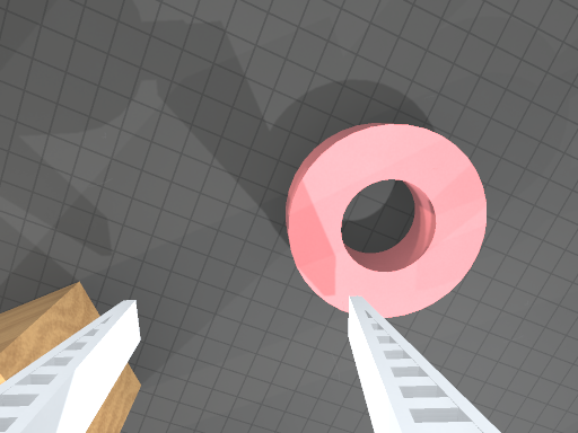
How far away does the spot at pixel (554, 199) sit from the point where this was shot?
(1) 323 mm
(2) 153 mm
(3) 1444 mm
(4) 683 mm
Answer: 2
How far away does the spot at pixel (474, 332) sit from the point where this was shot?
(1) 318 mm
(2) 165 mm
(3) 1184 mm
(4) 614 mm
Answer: 2
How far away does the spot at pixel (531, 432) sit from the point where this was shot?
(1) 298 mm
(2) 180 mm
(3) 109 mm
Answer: 2
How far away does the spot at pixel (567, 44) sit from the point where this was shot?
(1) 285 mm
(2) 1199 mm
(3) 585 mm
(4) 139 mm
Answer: 4
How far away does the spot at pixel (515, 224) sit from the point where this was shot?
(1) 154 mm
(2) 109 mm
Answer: 1
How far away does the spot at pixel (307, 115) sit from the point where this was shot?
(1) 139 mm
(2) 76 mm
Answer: 1
